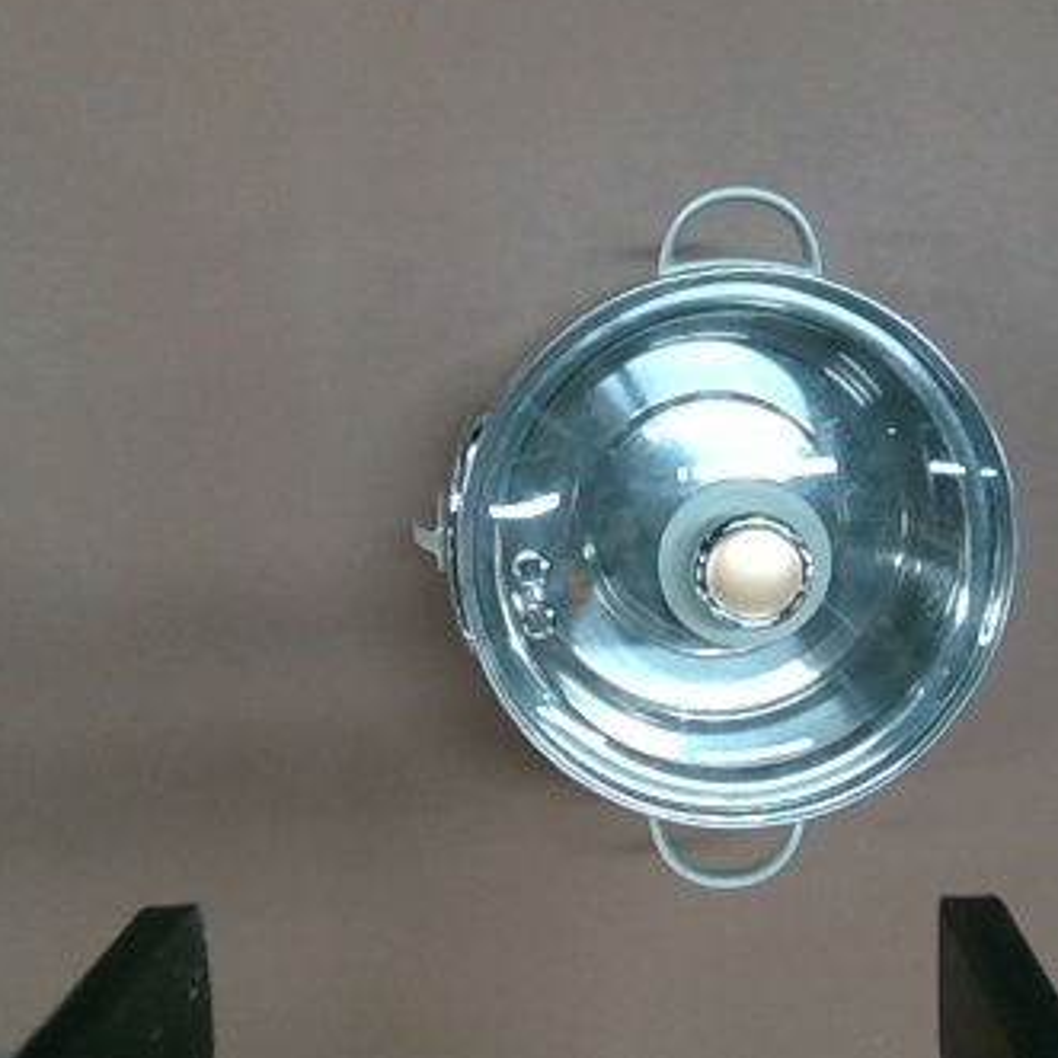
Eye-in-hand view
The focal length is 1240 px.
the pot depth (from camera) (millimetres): 479
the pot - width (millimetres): 243
